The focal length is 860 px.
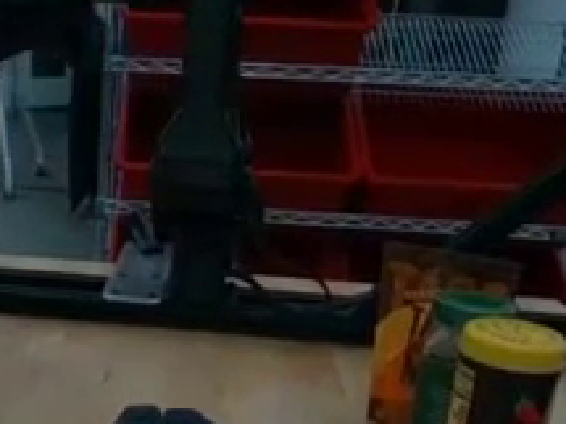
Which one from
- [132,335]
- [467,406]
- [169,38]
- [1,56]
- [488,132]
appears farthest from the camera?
[488,132]

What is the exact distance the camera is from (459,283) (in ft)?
1.79

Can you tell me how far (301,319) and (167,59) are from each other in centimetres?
136.1

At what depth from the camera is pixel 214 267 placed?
0.73 meters

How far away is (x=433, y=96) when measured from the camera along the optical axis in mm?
2154

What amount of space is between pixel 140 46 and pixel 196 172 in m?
1.38

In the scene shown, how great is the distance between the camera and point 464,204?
1989 mm

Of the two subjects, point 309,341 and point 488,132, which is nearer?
point 309,341

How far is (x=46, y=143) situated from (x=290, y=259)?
2.76 m

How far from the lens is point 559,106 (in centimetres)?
218.7

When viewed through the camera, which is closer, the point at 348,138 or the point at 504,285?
the point at 504,285

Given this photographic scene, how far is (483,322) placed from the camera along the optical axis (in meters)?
0.47

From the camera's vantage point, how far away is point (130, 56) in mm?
1995

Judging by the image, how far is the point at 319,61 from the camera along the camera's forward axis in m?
1.99

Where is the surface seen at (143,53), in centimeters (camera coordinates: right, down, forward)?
(-32.5, -36.4, 199.3)

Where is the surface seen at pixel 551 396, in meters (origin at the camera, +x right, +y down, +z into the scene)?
(0.132, 0.094, 0.460)

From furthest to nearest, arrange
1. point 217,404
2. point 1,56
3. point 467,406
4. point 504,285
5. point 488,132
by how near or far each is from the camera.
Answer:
1. point 488,132
2. point 217,404
3. point 504,285
4. point 467,406
5. point 1,56

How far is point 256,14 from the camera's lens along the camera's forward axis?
2078 mm

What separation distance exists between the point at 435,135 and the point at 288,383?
1599 mm

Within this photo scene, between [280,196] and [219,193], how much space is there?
128.5 cm

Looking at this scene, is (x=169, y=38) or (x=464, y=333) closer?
(x=464, y=333)

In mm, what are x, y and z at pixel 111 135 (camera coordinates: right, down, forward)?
(-427, -192, 2122)

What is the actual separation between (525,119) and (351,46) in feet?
1.60
